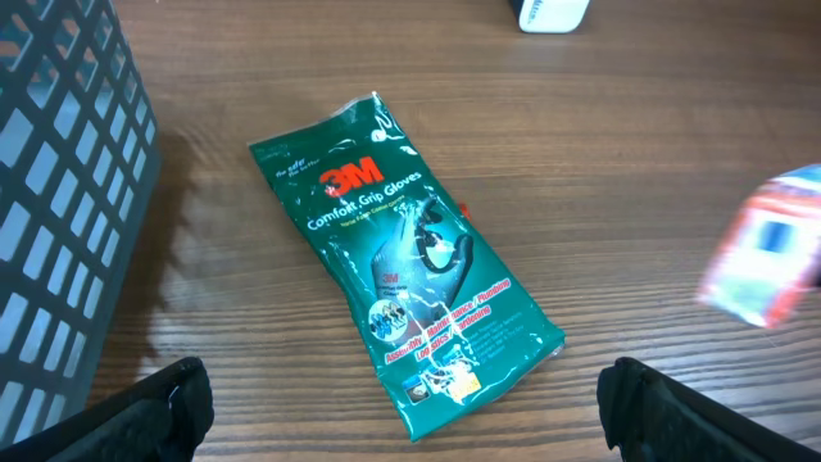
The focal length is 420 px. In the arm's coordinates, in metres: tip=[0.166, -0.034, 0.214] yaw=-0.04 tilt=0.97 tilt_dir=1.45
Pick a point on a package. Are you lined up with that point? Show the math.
Package: at (457, 331)
Spot straight below the gripper: (370, 437)
Offset right in the picture ≈ 0.060 m
Offset up in the picture ≈ 0.072 m
Picture right, in the arm's axes = (cos(yaw), sin(yaw)) = (cos(-0.04), sin(-0.04)) = (0.999, -0.040)
Picture up, in the arm's axes = (-sin(yaw), cos(yaw)) = (0.040, 0.999)
Move = offset right × picture right + offset up × picture up = 0.060 × (0.999, -0.040) + 0.072 × (0.040, 0.999) = (0.063, 0.070) m
New position = tip + move = (0.166, -0.034) + (0.063, 0.070) = (0.229, 0.036) m
Length of the move = √(0.063² + 0.070²) = 0.094 m
Lined up (within 0.02 m)? 0.094 ≥ 0.02, so no
